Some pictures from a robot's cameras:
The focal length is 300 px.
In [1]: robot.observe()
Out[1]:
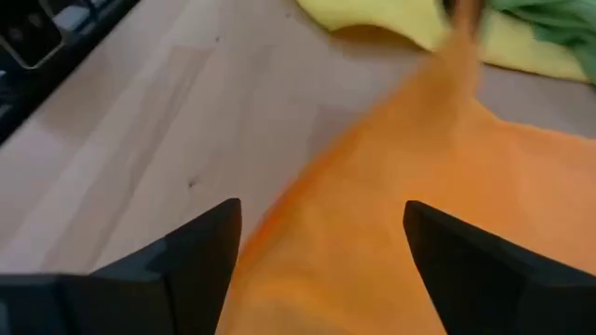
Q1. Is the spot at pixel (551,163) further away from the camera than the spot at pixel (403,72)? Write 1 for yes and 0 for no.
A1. 0

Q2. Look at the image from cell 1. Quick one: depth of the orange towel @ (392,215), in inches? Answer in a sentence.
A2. By my estimate, the orange towel @ (392,215) is 6.9 inches from the camera.

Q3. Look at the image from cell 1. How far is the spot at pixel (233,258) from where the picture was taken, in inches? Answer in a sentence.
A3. The distance from the camera to the spot at pixel (233,258) is 3.7 inches.

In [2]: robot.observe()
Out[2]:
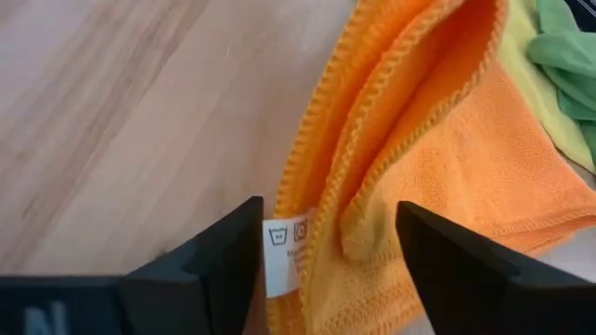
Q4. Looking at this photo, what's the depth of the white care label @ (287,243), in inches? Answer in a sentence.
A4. The white care label @ (287,243) has a depth from the camera of 3.2 inches.

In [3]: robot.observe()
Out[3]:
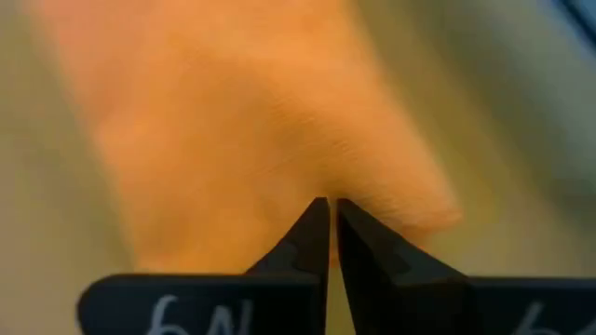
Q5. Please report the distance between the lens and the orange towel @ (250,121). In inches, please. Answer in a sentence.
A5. The distance between the lens and the orange towel @ (250,121) is 5.3 inches.

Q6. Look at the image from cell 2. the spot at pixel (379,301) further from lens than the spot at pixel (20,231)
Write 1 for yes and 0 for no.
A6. 1

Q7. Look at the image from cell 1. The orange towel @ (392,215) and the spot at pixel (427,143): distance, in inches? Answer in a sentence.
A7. Going straight from the orange towel @ (392,215) to the spot at pixel (427,143) covers 2.5 inches.

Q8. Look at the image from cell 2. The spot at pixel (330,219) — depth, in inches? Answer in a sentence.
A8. Seen from the camera, the spot at pixel (330,219) lies at a depth of 3.4 inches.

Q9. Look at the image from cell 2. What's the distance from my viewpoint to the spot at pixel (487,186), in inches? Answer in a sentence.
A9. The spot at pixel (487,186) lies at roughly 6.0 inches from the camera.

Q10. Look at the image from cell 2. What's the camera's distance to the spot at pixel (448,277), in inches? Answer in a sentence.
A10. The estimated depth of the spot at pixel (448,277) from the camera is 2.8 inches.

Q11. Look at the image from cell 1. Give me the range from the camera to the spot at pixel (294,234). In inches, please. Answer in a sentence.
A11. The camera sees the spot at pixel (294,234) at a depth of 6.5 inches.

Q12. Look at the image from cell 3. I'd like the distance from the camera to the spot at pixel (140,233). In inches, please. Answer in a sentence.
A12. The distance between the lens and the spot at pixel (140,233) is 5.2 inches.

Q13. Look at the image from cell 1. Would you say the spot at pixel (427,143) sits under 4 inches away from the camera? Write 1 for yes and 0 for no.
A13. 0

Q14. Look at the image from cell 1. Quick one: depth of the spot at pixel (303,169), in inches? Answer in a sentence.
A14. The spot at pixel (303,169) is at a depth of 7.5 inches.

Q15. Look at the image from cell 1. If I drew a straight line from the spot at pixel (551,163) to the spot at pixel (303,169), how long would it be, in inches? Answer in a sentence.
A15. A straight line from the spot at pixel (551,163) to the spot at pixel (303,169) would be 6.9 inches long.

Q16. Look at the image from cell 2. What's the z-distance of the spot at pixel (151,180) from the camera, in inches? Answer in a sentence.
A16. The distance from the camera to the spot at pixel (151,180) is 3.3 inches.

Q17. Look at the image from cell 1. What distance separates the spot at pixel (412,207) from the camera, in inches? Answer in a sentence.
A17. The estimated depth of the spot at pixel (412,207) from the camera is 4.0 inches.

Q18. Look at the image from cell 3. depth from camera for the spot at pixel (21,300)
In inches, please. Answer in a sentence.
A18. The spot at pixel (21,300) appears at a camera distance of 5.1 inches.

